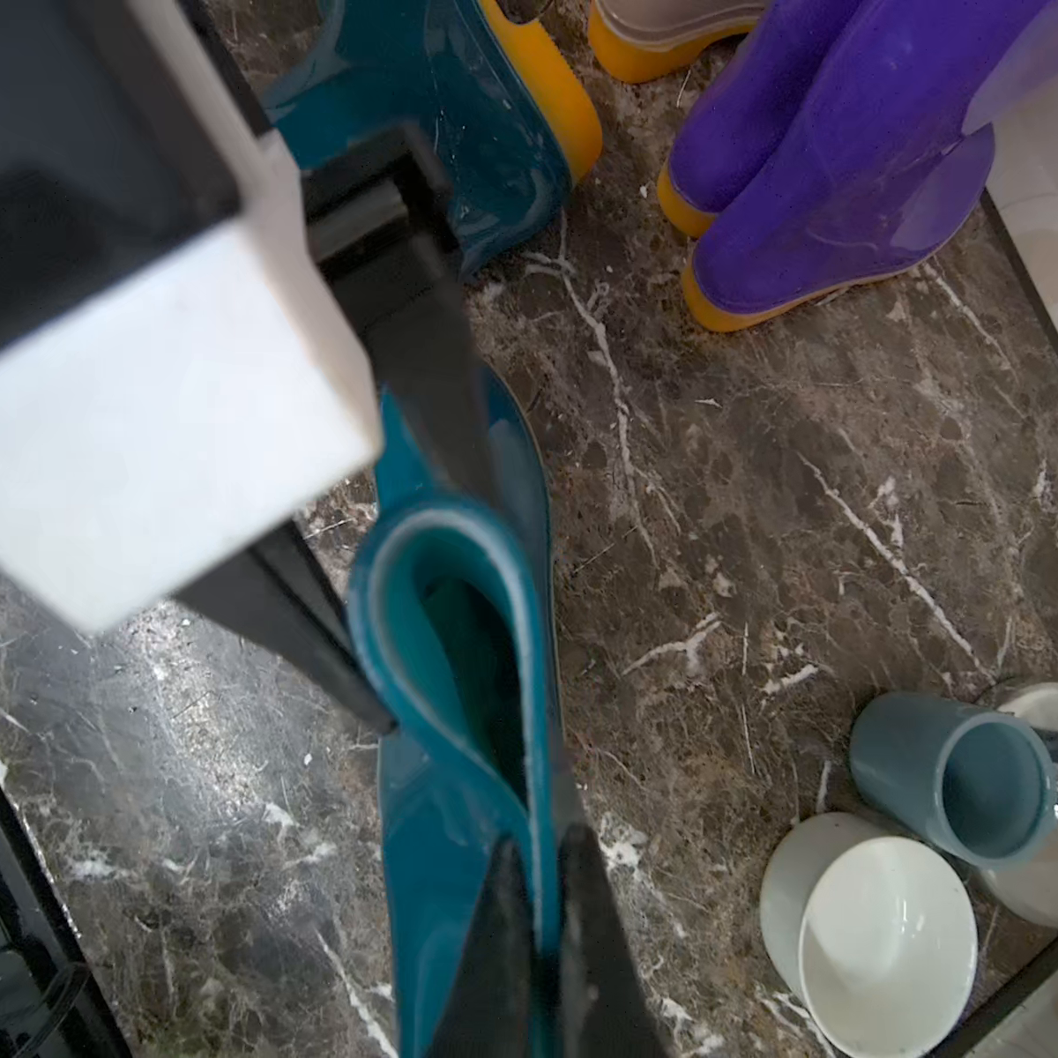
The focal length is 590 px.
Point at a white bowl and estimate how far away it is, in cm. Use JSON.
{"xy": [882, 934], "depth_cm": 36.1}
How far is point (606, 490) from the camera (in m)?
0.368
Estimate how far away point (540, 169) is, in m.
0.331
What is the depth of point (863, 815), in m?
0.377
